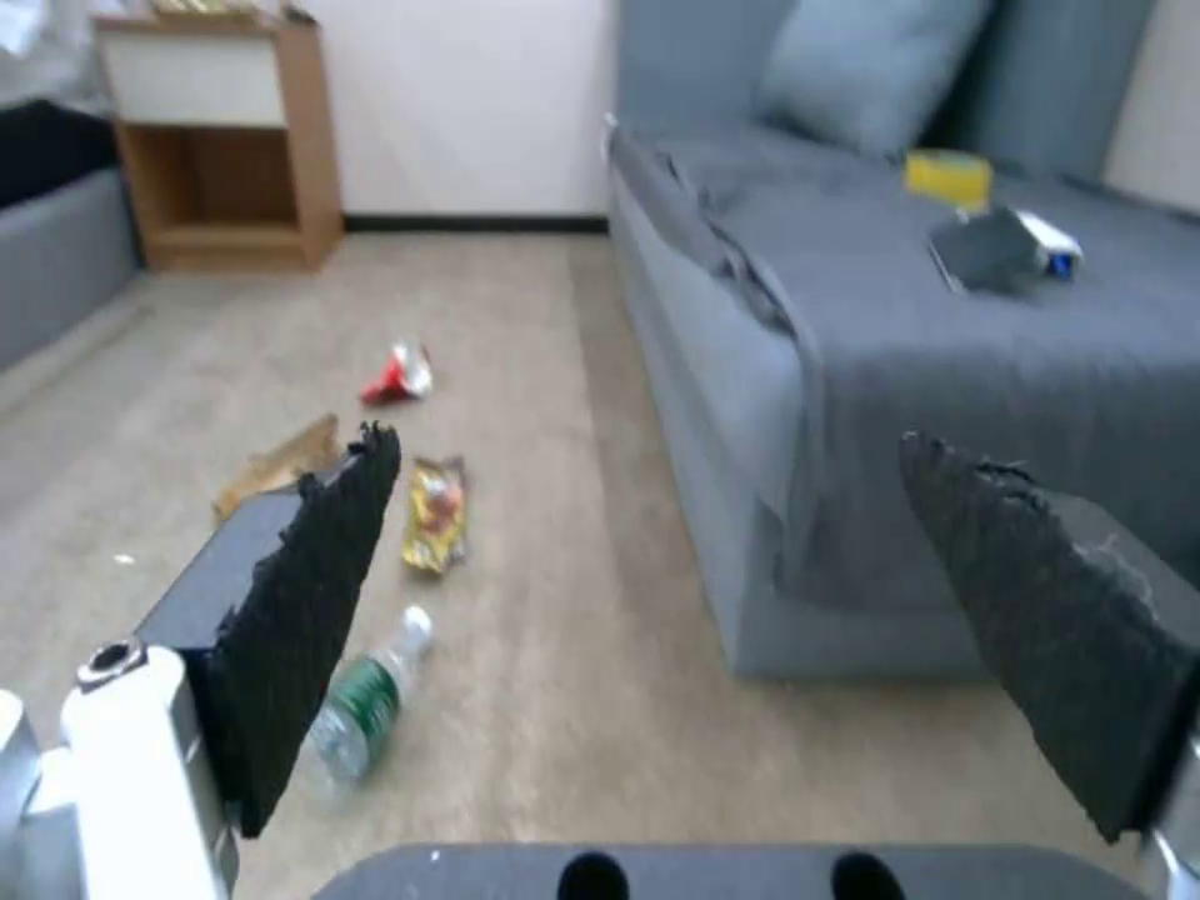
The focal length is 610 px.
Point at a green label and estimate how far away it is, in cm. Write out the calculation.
Location: (364, 706)
Opposite edges: (353, 718), (397, 690)
Size in the image = sqrt((397 - 353)^2 + (718 - 690)^2) = 52 px
Physical size ≈ 4.5 cm
Depth = focal length * physical size / size in the image = 610 * 4.5 / 52 = 52.8 cm
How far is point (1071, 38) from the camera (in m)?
0.99
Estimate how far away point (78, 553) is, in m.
0.78
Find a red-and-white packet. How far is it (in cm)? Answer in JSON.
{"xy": [400, 373], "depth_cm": 107.9}
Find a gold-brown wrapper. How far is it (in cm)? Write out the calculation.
Location: (434, 511)
Opposite edges: (408, 514), (465, 521)
Size in the image = sqrt((465 - 408)^2 + (521 - 514)^2) = 57 px
Physical size ≈ 8.0 cm
Depth = focal length * physical size / size in the image = 610 * 8.0 / 57 = 85.6 cm
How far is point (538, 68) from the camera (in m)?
1.77
